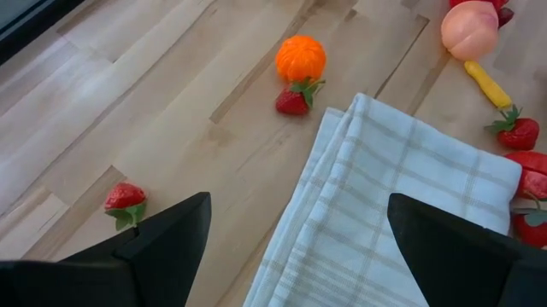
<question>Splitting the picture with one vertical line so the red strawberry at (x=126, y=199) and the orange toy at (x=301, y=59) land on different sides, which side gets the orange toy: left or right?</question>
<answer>right</answer>
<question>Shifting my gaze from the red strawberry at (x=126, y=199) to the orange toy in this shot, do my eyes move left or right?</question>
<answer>right</answer>
